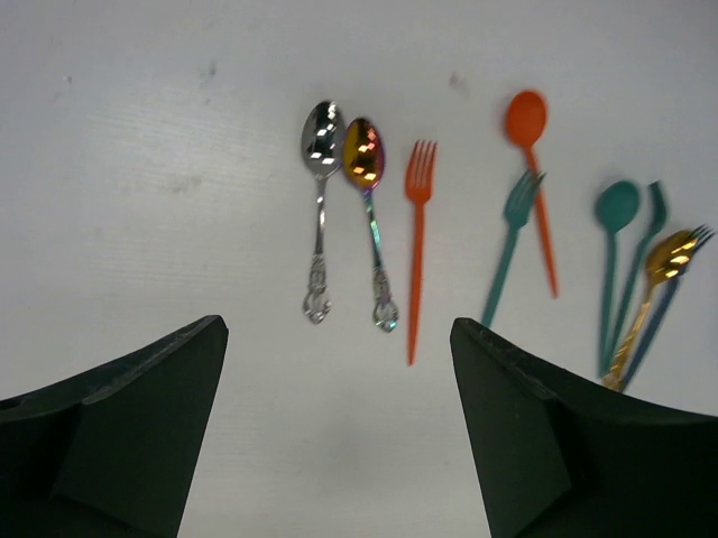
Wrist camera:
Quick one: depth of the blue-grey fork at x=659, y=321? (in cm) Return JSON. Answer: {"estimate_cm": 40.1}
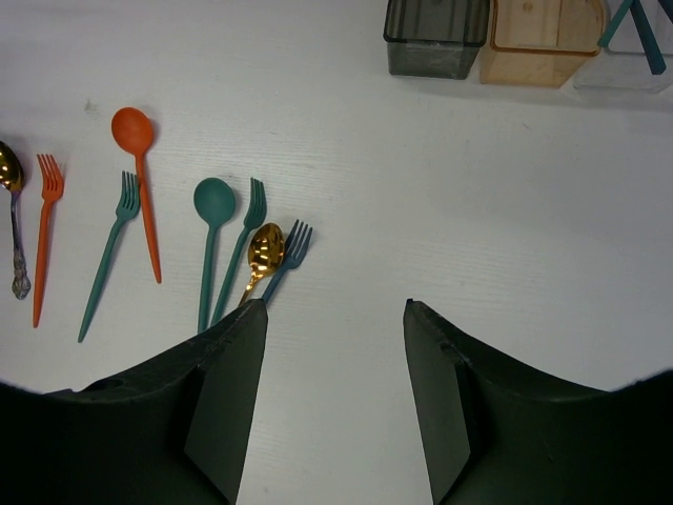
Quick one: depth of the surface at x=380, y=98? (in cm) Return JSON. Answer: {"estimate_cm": 39.0}
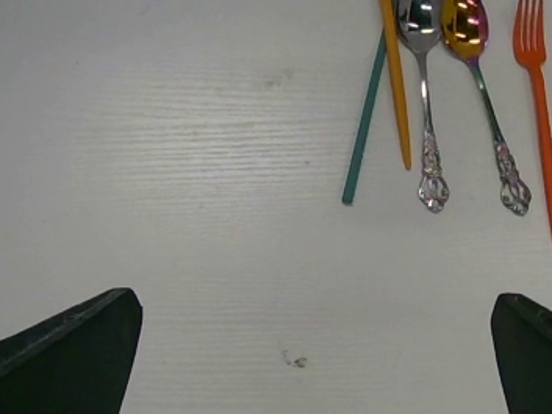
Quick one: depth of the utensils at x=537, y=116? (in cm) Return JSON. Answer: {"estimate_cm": 40.5}
